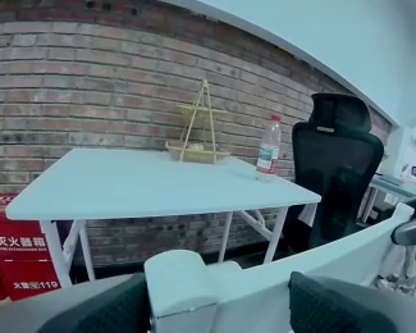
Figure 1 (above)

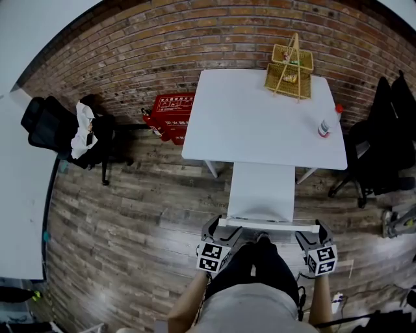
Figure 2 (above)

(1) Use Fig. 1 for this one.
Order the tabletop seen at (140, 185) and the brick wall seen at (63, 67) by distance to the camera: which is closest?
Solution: the tabletop
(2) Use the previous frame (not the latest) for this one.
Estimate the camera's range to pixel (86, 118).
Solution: 75.3 cm
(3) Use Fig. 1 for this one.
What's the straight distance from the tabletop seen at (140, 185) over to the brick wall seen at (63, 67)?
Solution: 66.0 cm
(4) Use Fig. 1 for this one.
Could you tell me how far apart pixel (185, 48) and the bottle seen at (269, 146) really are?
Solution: 62.7 cm
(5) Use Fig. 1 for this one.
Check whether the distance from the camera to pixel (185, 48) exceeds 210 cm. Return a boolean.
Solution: false
